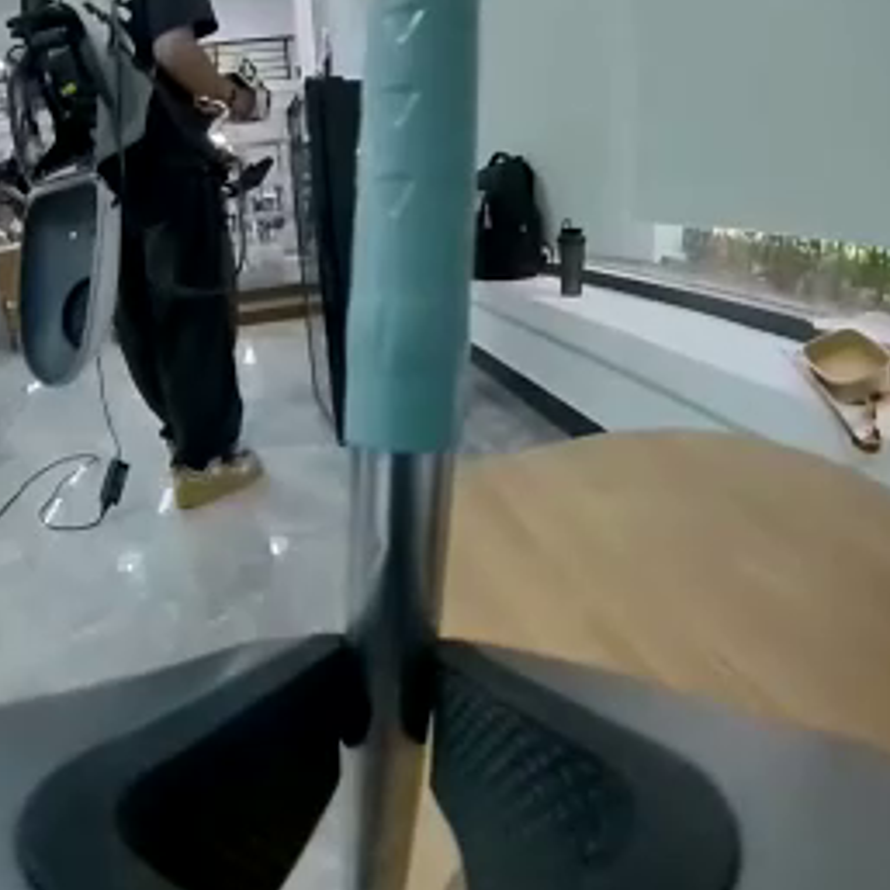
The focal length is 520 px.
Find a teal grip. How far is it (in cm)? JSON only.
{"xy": [424, 19], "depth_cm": 8.2}
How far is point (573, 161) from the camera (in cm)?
156.6
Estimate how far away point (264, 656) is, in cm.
9.2
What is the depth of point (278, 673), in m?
0.09
